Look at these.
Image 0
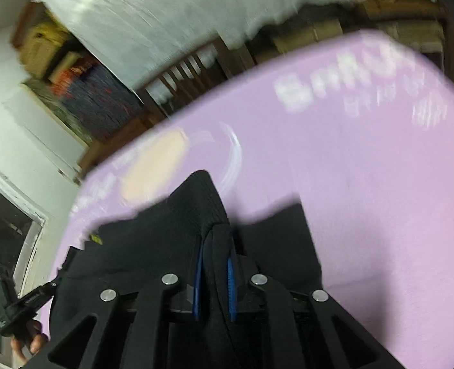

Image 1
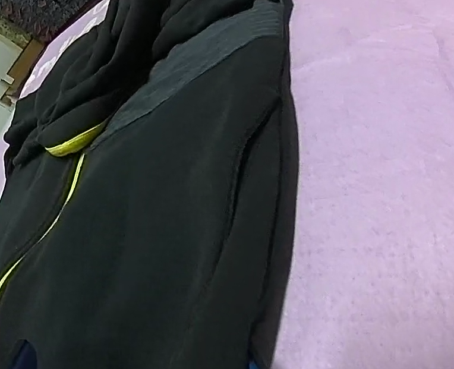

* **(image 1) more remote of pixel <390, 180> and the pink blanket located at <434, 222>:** pixel <390, 180>
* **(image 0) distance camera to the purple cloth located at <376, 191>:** 12.3 centimetres
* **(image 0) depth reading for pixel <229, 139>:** 25.4 centimetres
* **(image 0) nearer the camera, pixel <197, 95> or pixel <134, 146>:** pixel <134, 146>
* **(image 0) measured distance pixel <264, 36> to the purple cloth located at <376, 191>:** 90.0 centimetres
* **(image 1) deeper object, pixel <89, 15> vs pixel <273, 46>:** pixel <89, 15>
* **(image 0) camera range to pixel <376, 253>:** 10.0 centimetres
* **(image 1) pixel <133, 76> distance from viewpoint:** 29.0 centimetres
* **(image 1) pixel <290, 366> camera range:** 12.2 centimetres
